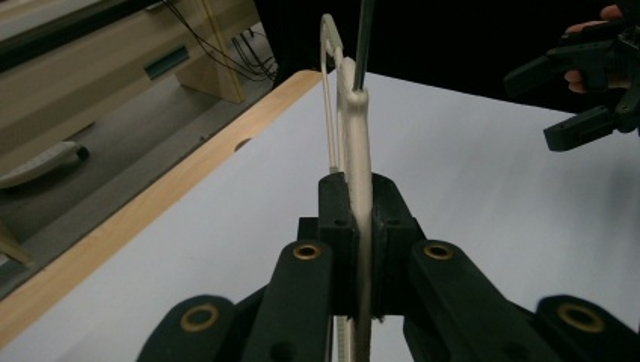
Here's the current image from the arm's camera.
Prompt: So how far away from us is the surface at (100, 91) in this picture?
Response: 125.4 centimetres.

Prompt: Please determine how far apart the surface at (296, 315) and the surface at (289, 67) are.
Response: 153.5 centimetres.

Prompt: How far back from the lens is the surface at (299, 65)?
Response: 145.9 centimetres.

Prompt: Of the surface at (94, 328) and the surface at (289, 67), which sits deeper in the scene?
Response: The surface at (289, 67).

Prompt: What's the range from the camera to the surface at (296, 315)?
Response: 5.2 centimetres.

